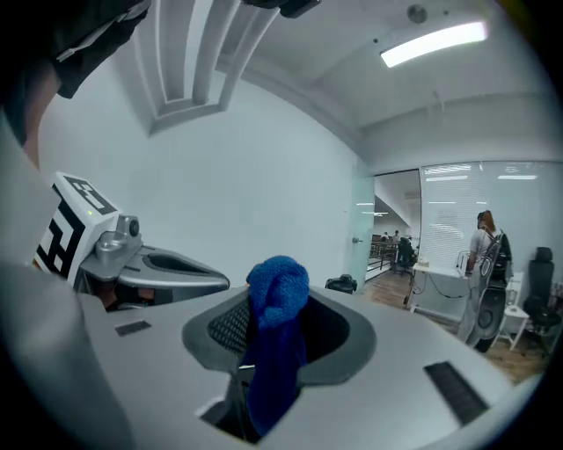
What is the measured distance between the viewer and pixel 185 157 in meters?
0.78

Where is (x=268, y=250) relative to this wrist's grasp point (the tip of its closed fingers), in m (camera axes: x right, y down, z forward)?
(-0.108, 0.200, 1.085)

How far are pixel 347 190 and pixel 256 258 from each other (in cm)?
165.1

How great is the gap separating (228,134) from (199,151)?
0.29 meters

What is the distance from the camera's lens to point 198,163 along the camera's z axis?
83.6 cm

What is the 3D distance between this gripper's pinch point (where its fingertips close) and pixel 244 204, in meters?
1.01

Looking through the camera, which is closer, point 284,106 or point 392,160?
point 284,106

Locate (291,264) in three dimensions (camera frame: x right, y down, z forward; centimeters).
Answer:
(0.7, 2.8, 8.8)

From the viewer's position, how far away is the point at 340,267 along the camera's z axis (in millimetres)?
1842

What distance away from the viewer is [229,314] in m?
0.07

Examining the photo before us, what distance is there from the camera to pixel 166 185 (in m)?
0.73

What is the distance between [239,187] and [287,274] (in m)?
1.05

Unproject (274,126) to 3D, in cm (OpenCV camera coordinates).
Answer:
(-6.5, -98.3, 116.7)

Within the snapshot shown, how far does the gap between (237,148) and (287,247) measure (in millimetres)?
1012

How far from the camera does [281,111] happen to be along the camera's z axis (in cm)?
120.1

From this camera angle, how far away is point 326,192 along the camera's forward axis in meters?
1.60

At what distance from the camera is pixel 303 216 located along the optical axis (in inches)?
55.36

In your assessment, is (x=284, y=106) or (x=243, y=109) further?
(x=284, y=106)

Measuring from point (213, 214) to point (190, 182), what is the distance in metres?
0.28

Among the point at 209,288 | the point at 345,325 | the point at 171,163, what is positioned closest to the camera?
the point at 345,325

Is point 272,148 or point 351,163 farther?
point 351,163

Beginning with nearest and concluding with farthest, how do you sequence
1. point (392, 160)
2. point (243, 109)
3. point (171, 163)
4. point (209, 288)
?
1. point (209, 288)
2. point (171, 163)
3. point (243, 109)
4. point (392, 160)

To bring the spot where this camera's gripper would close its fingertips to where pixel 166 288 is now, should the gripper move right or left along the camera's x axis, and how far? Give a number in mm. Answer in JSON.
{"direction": "left", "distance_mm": 82}

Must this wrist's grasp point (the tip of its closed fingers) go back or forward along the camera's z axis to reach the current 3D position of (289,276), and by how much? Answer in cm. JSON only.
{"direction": "back", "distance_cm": 2.2}

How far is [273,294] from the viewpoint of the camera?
0.08 m

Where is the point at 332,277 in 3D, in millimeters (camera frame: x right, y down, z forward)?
(739, 776, 1757)

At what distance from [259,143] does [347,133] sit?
1863 mm
